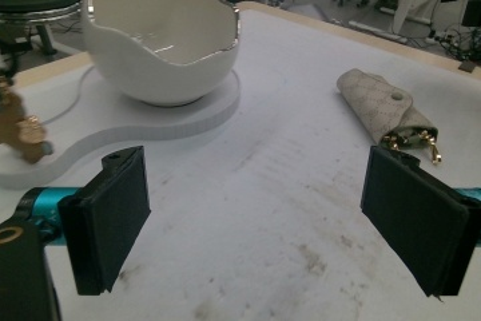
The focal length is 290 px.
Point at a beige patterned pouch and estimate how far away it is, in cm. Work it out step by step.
Position in the image: (397, 126)
Opposite edges: (371, 134), (412, 102)
Apparent span = sqrt((412 - 371)^2 + (134 - 102)^2) = 52 px
Real span: about 5.1 cm
Distance from the camera = focal length * real span / apparent span = 290 * 5.1 / 52 = 28.4 cm
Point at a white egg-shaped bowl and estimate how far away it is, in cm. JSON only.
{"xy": [162, 43], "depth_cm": 31.2}
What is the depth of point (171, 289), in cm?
16.7
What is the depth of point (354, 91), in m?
0.31
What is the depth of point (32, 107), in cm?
27.6
